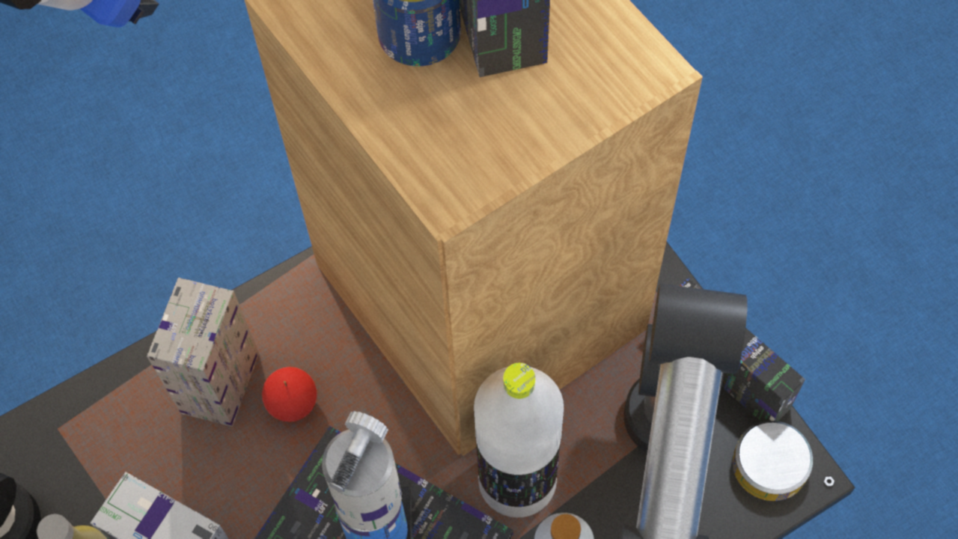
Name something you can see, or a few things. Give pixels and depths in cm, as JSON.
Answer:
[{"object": "bolt", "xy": [357, 446], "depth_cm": 129.4}]

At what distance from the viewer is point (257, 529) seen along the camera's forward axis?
159.2 centimetres

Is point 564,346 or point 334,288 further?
point 334,288

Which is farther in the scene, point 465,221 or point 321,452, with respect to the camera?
point 321,452

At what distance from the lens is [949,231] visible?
2.555m

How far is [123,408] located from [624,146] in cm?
74.2

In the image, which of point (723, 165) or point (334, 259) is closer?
point (334, 259)

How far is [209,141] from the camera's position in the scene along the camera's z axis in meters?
2.666

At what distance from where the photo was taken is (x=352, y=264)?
5.017 ft

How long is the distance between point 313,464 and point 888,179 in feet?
4.660

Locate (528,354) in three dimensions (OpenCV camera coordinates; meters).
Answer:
(0.052, 0.089, 1.490)

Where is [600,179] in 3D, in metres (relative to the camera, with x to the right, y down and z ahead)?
(0.106, -0.078, 1.243)

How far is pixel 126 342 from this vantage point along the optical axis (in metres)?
2.491

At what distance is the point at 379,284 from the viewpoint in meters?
1.460

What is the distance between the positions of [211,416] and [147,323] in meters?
0.920

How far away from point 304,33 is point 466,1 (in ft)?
0.498

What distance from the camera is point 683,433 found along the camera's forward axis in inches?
51.96

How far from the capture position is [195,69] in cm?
273.7
